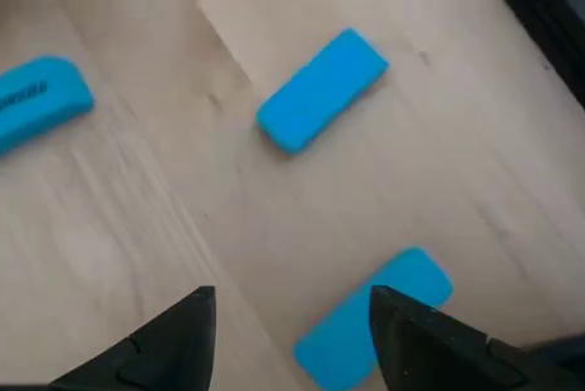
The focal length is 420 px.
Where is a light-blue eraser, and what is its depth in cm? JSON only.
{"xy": [347, 65], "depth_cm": 15.7}
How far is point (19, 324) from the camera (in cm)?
14.7
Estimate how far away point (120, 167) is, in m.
0.16
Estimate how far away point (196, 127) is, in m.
0.16
